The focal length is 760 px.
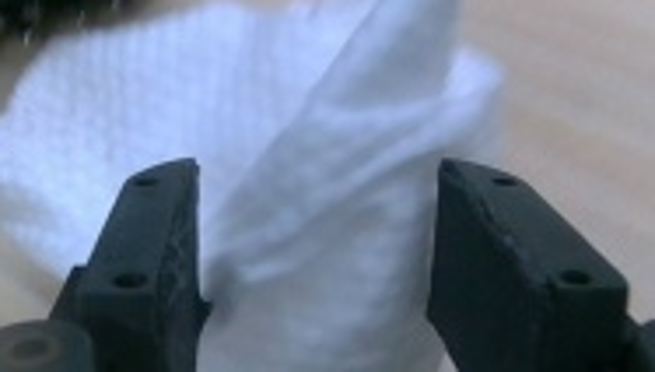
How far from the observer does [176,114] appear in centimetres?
11.8

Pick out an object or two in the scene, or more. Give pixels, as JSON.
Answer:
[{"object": "white wipe", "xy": [281, 286]}]

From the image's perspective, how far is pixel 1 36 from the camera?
0.156 meters

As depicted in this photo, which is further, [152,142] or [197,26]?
[197,26]

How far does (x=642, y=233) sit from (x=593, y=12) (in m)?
0.050

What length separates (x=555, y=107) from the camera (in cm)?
15.6

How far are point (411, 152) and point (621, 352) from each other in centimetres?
3.1

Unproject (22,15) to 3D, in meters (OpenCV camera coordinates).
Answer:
(-0.057, -0.032, 0.138)

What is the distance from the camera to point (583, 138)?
153mm

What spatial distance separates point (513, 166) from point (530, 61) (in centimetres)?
2.5

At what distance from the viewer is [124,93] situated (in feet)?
0.405

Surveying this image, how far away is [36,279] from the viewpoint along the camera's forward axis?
0.133m

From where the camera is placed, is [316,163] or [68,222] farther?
[68,222]

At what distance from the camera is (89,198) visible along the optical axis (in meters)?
0.117

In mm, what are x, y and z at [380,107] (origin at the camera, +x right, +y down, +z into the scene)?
(6, -9, 88)

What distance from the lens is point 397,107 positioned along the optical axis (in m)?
0.088

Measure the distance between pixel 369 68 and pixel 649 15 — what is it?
0.339 ft
